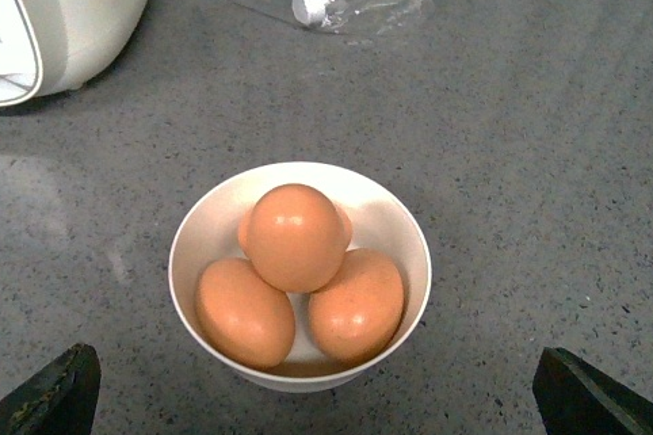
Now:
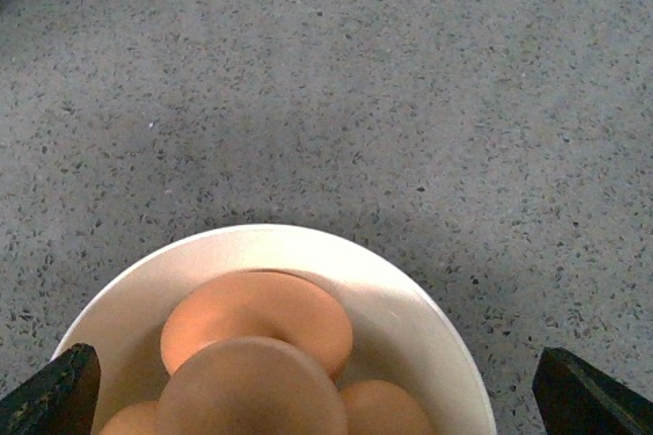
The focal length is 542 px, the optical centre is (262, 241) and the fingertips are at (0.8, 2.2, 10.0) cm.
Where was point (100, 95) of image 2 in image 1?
[190, 115]
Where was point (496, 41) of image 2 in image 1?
[450, 84]
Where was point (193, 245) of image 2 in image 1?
[255, 174]
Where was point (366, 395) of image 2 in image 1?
[359, 253]
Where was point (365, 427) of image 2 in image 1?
[357, 262]
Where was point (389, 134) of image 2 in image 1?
[378, 137]
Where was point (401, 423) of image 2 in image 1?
[379, 262]
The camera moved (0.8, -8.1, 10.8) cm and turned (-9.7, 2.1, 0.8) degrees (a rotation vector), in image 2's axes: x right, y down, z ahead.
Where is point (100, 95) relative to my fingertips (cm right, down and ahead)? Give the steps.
In image 1: (190, 115)
Lens distortion: small
With the camera's turn undone = (190, 115) rotated by (9.7, -2.1, -0.8) degrees = (162, 13)
Disparity in y = 13 - 95 = -82 px
Pixels from centre = 13 - 241 = -228 px
Depth = (focal length * move down - pixels from centre * move ahead) / disparity = (542 * (-8.1) - (-228) * 10.8) / (-82) = (-4390.2 - (-2462.4)) / (-82) = -1927.8 / (-82) = 23.5 cm
Right of the camera = (x - centre x) * depth / focal length = (100 - 262) * 23.5 / 542 = -7.0 cm
Down from the camera = (y - centre y) * depth / focal length = (95 - 241) * 23.5 / 542 = -6.3 cm
From the fingertips = (right, down, depth) - fingertips = (-7.0, -6.3, 23.5) - (0.8, 2.2, 10.0) = (-7.8, -8.5, 13.5) cm
Between the fingers? no
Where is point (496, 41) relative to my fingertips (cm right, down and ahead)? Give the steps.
In image 1: (450, 84)
Lens distortion: small
With the camera's turn undone = (450, 84) rotated by (9.7, -2.1, -0.8) degrees = (437, -22)
Disparity in y = -22 - 41 = -63 px
Pixels from centre = -22 - 241 = -263 px
Depth = (focal length * move down - pixels from centre * move ahead) / disparity = (542 * (-8.1) - (-263) * 10.8) / (-63) = (-4390.2 - (-2840.4)) / (-63) = -1549.8 / (-63) = 24.6 cm
Right of the camera = (x - centre x) * depth / focal length = (496 - 262) * 24.6 / 542 = 10.6 cm
Down from the camera = (y - centre y) * depth / focal length = (41 - 241) * 24.6 / 542 = -9.1 cm
From the fingertips = (right, down, depth) - fingertips = (10.6, -9.1, 24.6) - (0.8, 2.2, 10.0) = (9.8, -11.3, 14.6) cm
Between the fingers? no
